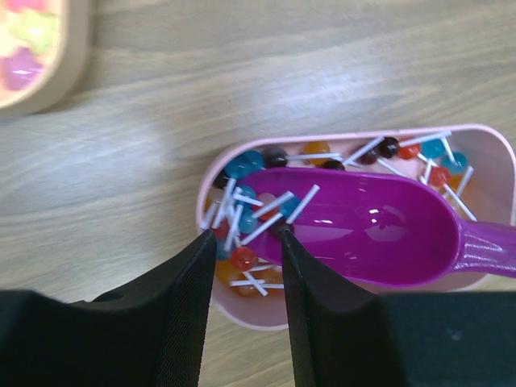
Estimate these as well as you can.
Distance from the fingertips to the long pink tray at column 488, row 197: six inches.
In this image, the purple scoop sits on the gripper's right.
